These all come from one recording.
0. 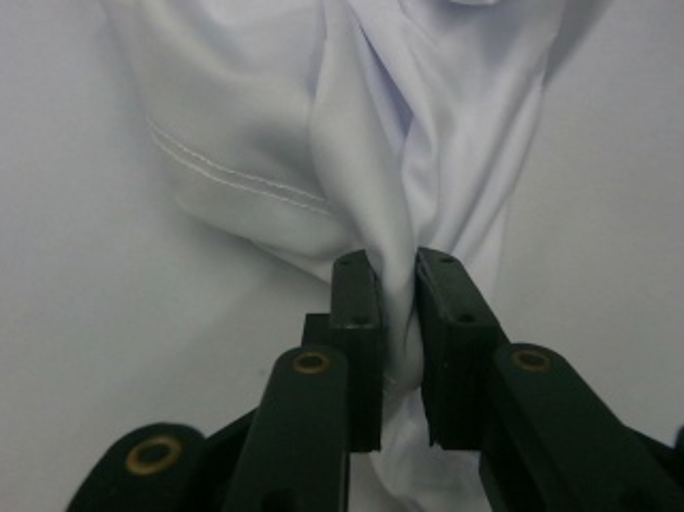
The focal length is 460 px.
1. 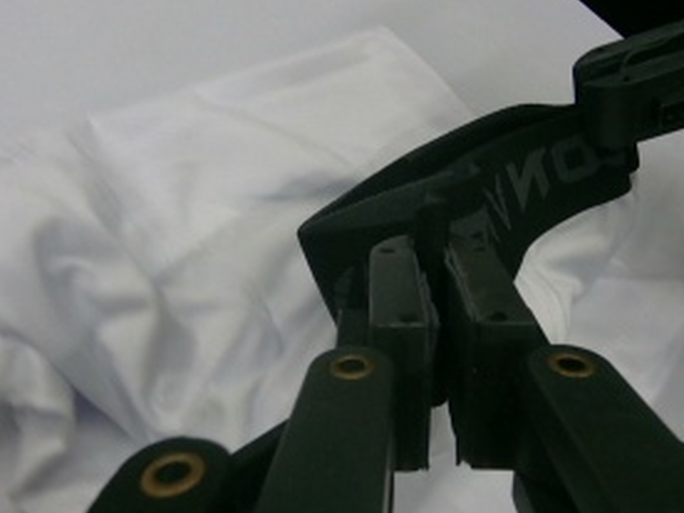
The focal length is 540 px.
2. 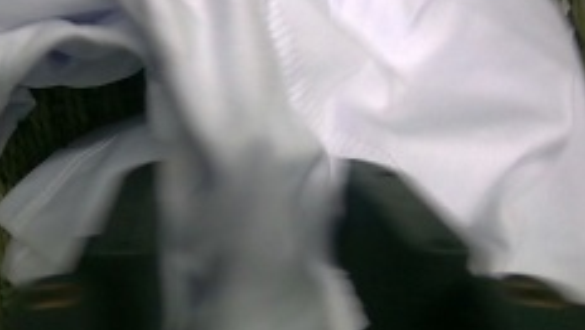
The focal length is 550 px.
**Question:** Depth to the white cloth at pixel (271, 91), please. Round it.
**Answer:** 10 cm

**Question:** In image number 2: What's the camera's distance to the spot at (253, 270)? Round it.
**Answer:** 10 cm

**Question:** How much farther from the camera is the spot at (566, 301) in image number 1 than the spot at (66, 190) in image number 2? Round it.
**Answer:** 9 cm

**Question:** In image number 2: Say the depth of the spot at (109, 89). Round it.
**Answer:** 16 cm

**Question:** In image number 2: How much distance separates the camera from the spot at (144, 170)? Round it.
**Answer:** 10 cm

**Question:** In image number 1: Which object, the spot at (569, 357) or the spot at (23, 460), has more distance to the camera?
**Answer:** the spot at (23, 460)

